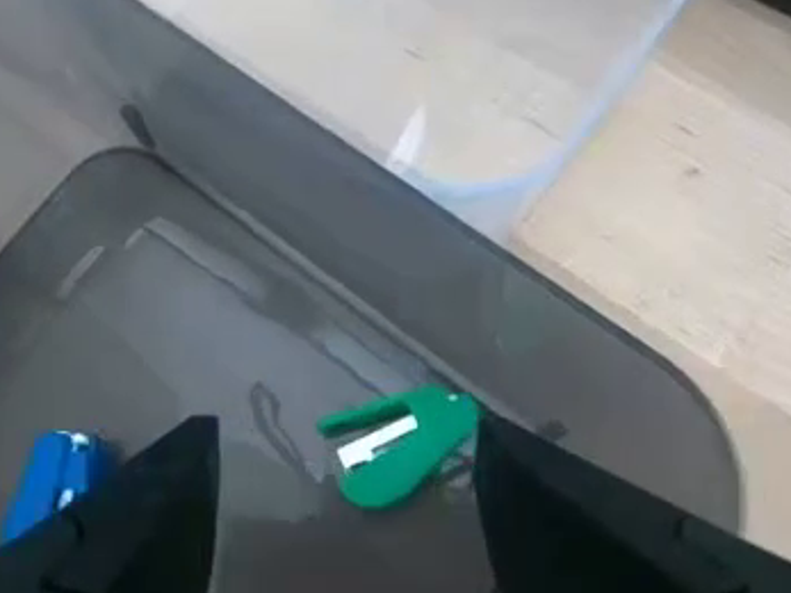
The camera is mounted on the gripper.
Do you know how far the fingertips are from the blue stapler @ [46, 484]?
[A] 0.044 metres
[B] 0.073 metres
[C] 0.199 metres
[D] 0.121 metres
Answer:
[D]
Could you work out how far sideways the hand must move to line up with the green stapler @ [393, 441] in metres?
Answer:
Right: 0.016 metres.
Please report the distance between the lens and the green stapler @ [393, 441].
[A] 0.191 metres
[B] 0.039 metres
[C] 0.066 metres
[D] 0.113 metres
Answer:
[A]
